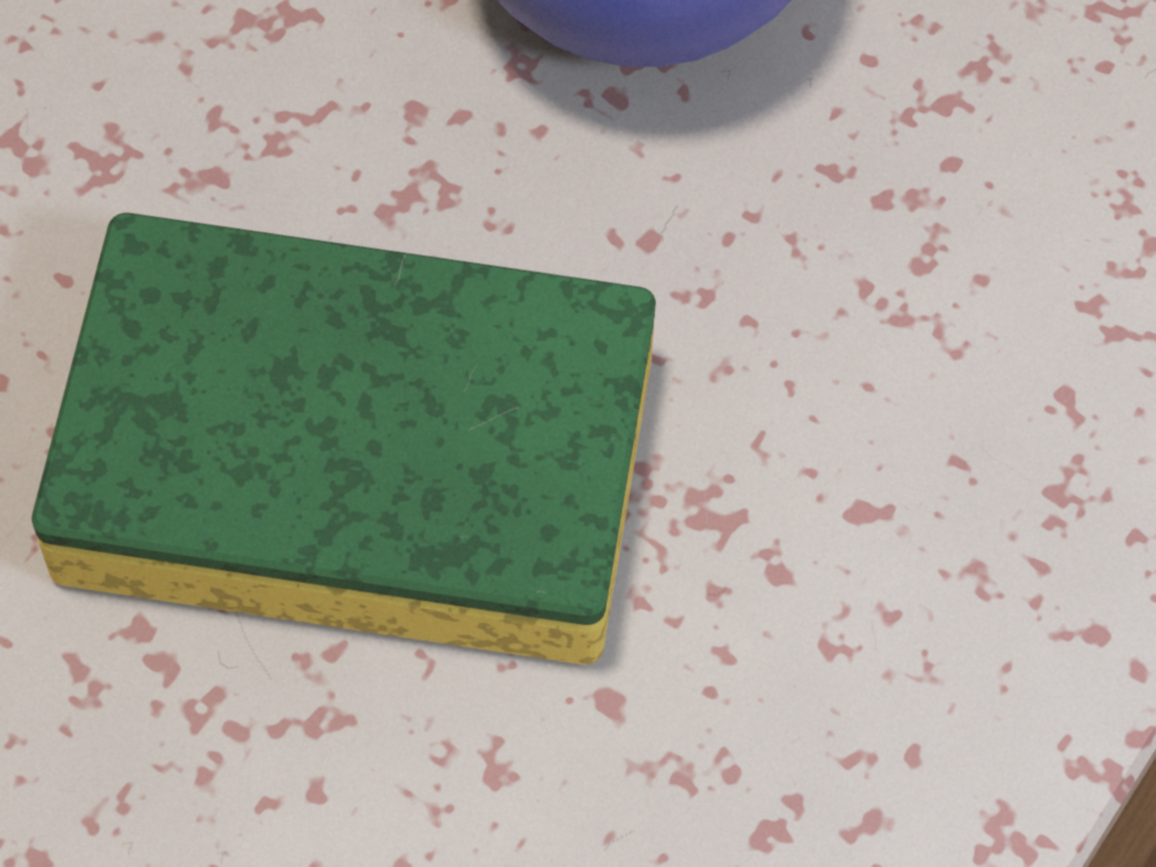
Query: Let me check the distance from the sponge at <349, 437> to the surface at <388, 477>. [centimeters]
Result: approx. 1.0 centimetres
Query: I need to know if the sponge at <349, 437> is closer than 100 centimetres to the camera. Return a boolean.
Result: true
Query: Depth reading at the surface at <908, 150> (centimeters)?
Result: approx. 57.7 centimetres
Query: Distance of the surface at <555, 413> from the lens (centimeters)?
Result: approx. 52.4 centimetres
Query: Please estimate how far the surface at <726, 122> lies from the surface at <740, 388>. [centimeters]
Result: approx. 5.7 centimetres
